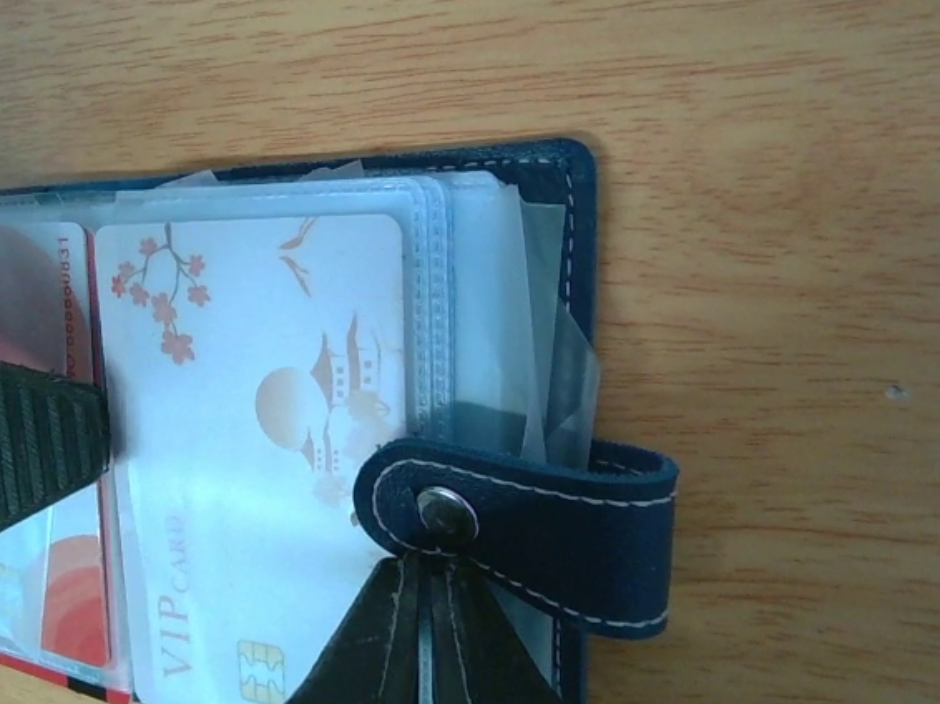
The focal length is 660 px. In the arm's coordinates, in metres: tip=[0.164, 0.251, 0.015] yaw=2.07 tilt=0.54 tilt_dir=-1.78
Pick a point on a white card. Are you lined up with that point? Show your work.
White card: pixel (254, 332)
Going straight down, the gripper lands at: (426, 593)
Gap right in the image ≈ -0.026 m
Gap up in the image ≈ 0.037 m
Image right, in the arm's axes = (cos(yaw), sin(yaw)) = (cos(2.07), sin(2.07)) = (-0.479, 0.878)
Image up, in the arm's axes = (-sin(yaw), cos(yaw)) = (-0.878, -0.479)
Move = gap right * image right + gap up * image up = -0.026 * (-0.479, 0.878) + 0.037 * (-0.878, -0.479) = (-0.020, -0.041) m
Target = tip + move = (0.164, 0.251) + (-0.020, -0.041) = (0.144, 0.210) m
Length of the move = sqrt((-0.020)^2 + (-0.041)^2) = 0.046 m
Lined up (within 0.02 m)? 0.046 >= 0.02, so no
